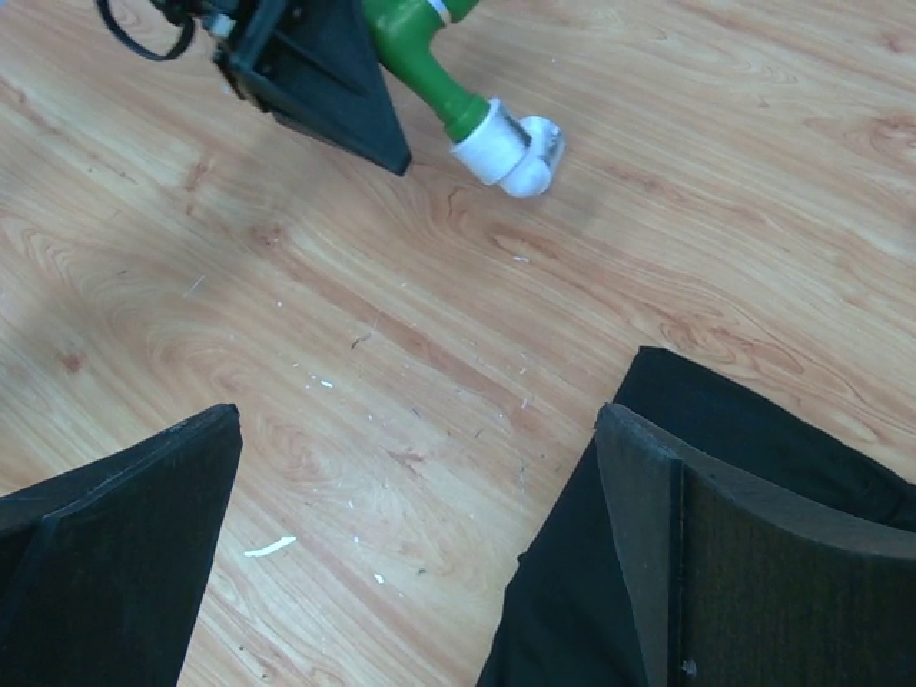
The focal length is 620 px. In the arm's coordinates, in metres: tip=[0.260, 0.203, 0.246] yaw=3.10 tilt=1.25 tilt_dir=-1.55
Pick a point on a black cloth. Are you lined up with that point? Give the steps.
Black cloth: pixel (566, 630)
Spot straight below the gripper: (494, 516)
Error right in the picture ≈ 0.038 m
Error up in the picture ≈ -0.059 m
Picture right, in the arm's axes = (cos(yaw), sin(yaw)) = (cos(3.10), sin(3.10)) = (-0.999, 0.042)
Picture up, in the arm's axes = (-sin(yaw), cos(yaw)) = (-0.042, -0.999)
Move = error right · picture right + error up · picture up = 0.038 · (-0.999, 0.042) + (-0.059) · (-0.042, -0.999) = (-0.035, 0.061) m
Target = tip + move = (0.260, 0.203) + (-0.035, 0.061) = (0.225, 0.264) m
Length of the move = √((-0.035)² + 0.061²) = 0.070 m
Lined up (within 0.02 m)? 0.070 ≥ 0.02, so no
